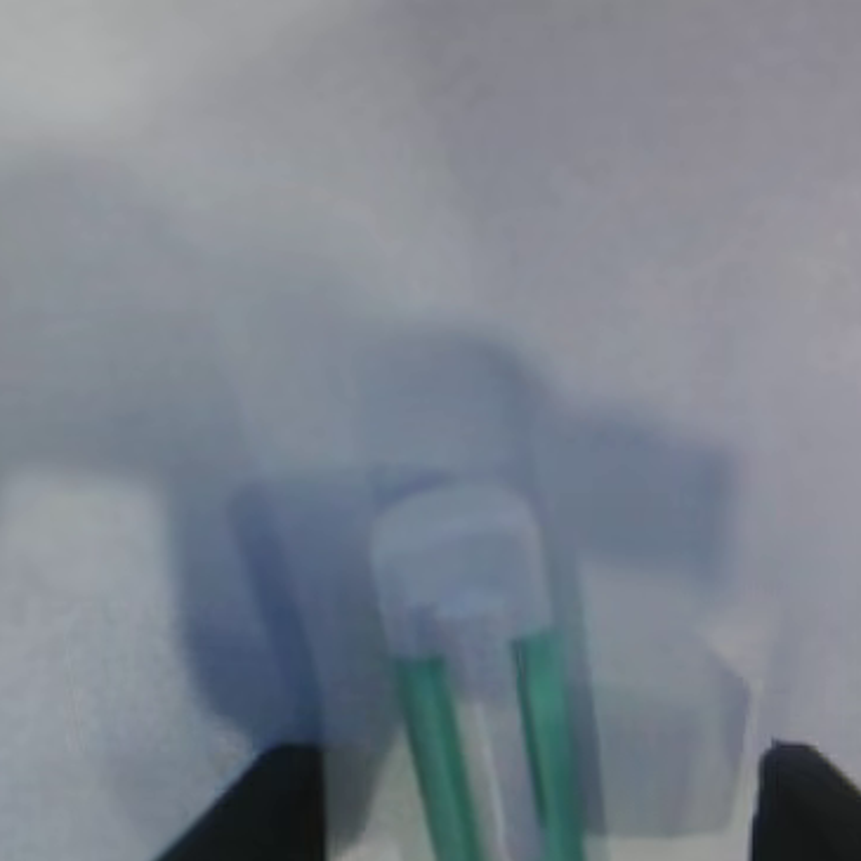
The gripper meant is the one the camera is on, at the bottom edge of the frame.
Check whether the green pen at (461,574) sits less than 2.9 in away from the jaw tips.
yes
